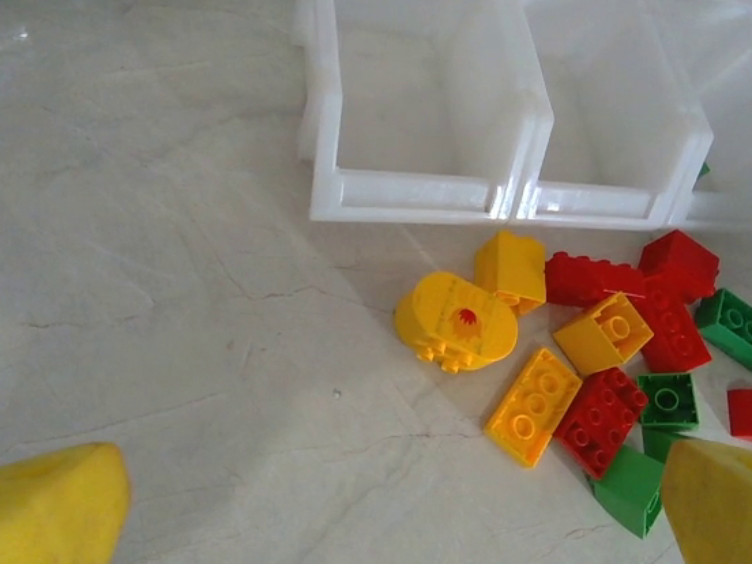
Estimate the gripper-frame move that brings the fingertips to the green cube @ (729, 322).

The fingertips will meet the green cube @ (729, 322) after a gripper-frame move of 9.1 inches to the right, 4.7 inches down and 9.5 inches forward.

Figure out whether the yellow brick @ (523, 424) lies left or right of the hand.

In this image, the yellow brick @ (523, 424) sits on the gripper's right.

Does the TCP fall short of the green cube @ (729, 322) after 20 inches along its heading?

No.

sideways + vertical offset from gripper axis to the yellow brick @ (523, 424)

The alignment correction needed for the yellow brick @ (523, 424) in the tool frame is 2.9 inches to the right and 5.4 inches down.

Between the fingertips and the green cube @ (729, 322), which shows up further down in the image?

The fingertips are further down in the image.

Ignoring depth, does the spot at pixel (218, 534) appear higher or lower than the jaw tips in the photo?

In the photo, the spot at pixel (218, 534) appears lower than the jaw tips.

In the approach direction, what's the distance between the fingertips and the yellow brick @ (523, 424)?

The forward offset of the yellow brick @ (523, 424) from the gripper's fingertips along the gripper's axis is 6.4 inches.

